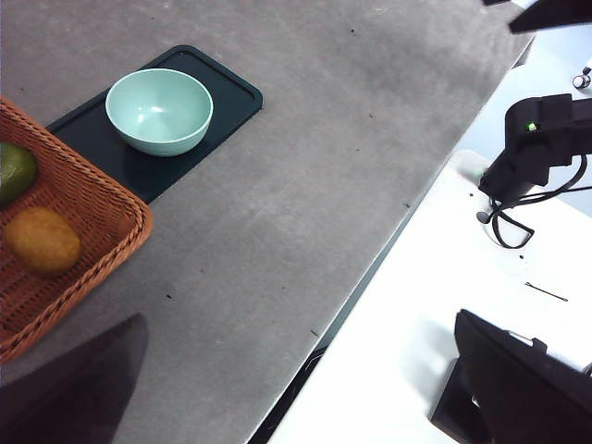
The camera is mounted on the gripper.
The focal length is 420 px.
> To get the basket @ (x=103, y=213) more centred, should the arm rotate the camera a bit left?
yes
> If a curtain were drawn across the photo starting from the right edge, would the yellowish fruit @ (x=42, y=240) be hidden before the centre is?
no
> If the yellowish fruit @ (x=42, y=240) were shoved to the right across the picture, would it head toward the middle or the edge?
the middle
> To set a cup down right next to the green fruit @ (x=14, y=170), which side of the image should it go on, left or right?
left
